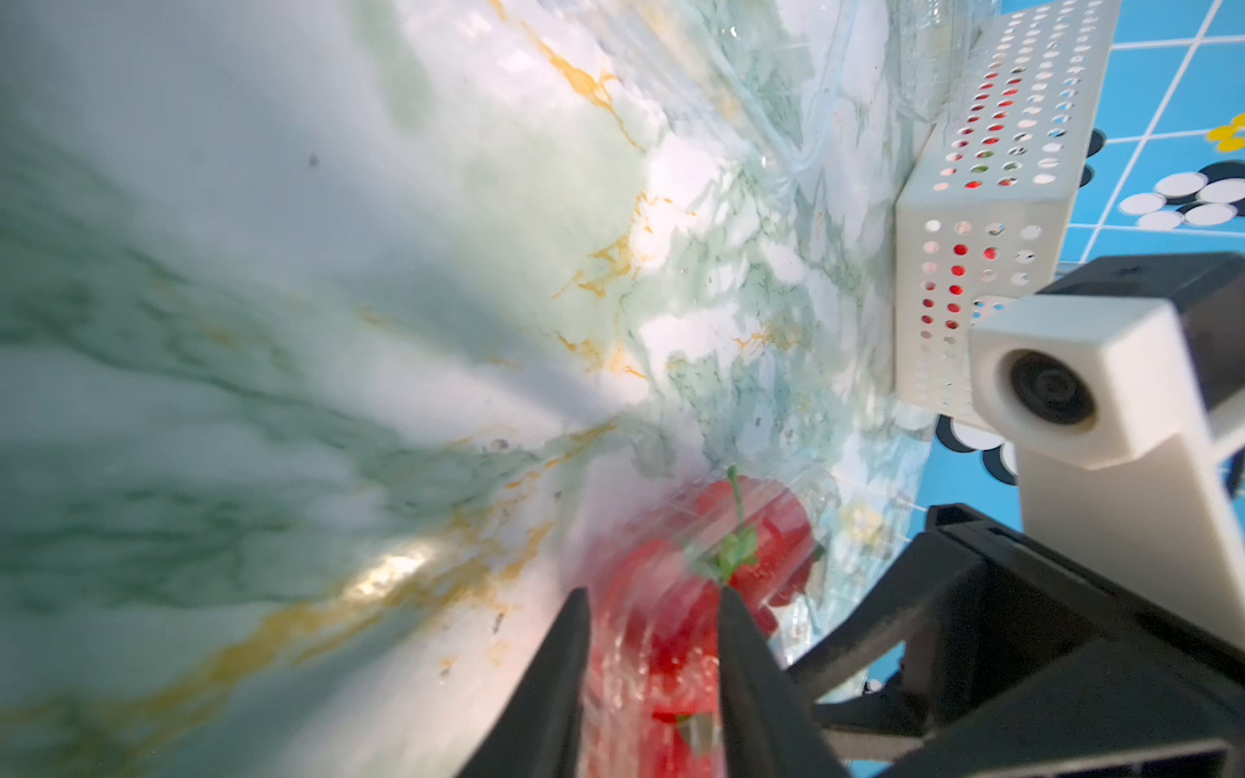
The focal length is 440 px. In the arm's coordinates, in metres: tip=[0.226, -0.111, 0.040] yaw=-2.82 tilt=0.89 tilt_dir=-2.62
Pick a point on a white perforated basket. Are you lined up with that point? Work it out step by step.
White perforated basket: pixel (983, 209)
Where the gripper would land, going straight down: (557, 551)
Error right in the picture ≈ 0.252 m
Error up in the picture ≈ 0.080 m
Picture right, in the arm's axes = (cos(yaw), sin(yaw)) = (cos(-2.82), sin(-2.82)) = (-0.949, -0.316)
Picture up, in the arm's axes = (-sin(yaw), cos(yaw)) = (0.316, -0.949)
Move = error right · picture right + error up · picture up = 0.252 · (-0.949, -0.316) + 0.080 · (0.316, -0.949) = (-0.214, -0.156) m
Goal = tip + move = (0.226, -0.111) + (-0.214, -0.156) = (0.012, -0.267) m
Length of the move = √((-0.214)² + (-0.156)²) = 0.265 m
Lined up (within 0.02 m)? 0.265 ≥ 0.02, so no
